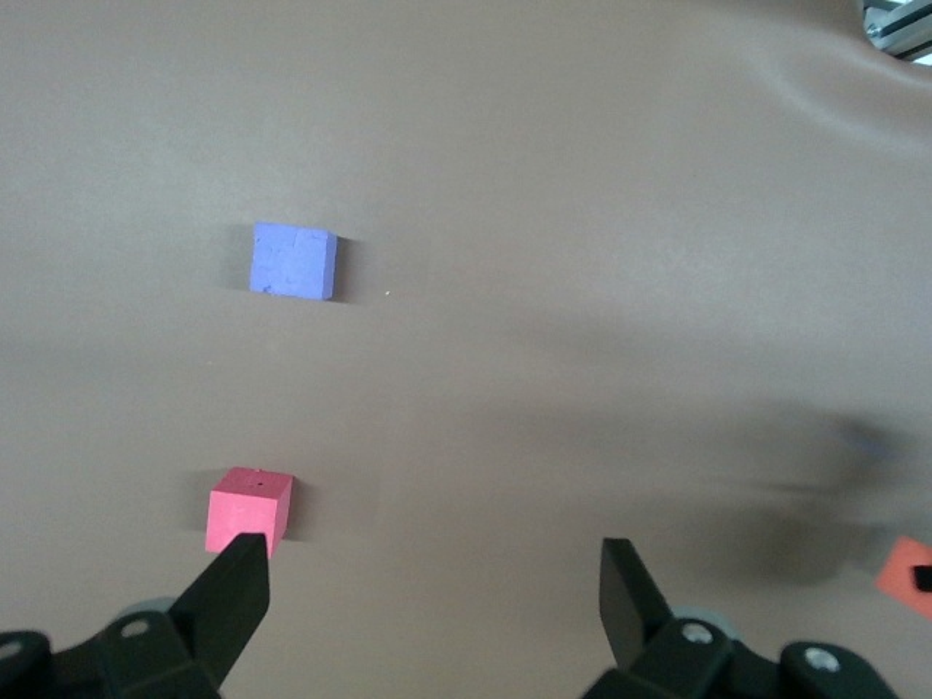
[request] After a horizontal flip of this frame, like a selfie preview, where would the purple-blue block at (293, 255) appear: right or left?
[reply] Right
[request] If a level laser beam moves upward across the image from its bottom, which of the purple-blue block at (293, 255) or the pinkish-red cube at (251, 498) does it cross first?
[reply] The pinkish-red cube
